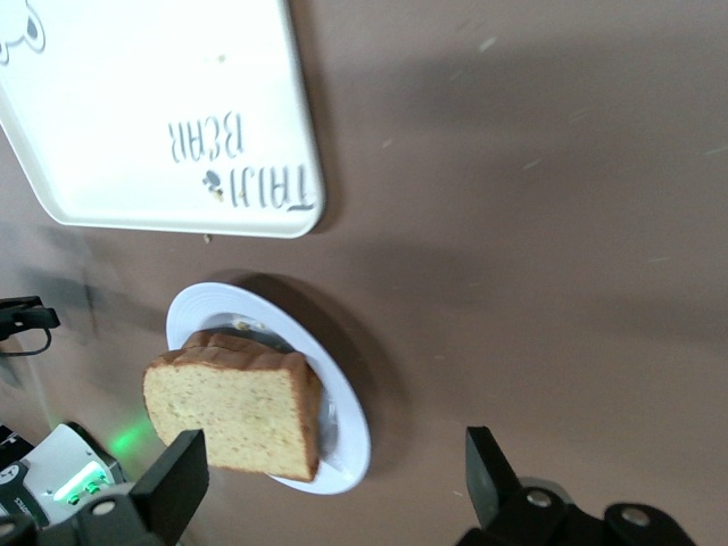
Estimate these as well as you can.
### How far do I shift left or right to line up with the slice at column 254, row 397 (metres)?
Approximately 0.073 metres left.

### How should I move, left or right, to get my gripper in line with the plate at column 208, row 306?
It's left for the plate at column 208, row 306.

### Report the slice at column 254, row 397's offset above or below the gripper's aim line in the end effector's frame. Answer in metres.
Shift 0.053 metres down.

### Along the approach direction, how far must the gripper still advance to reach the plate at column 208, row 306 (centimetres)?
Roughly 20.7 centimetres ahead of the tips.

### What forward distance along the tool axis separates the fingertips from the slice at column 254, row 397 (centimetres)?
16.5 centimetres or so.

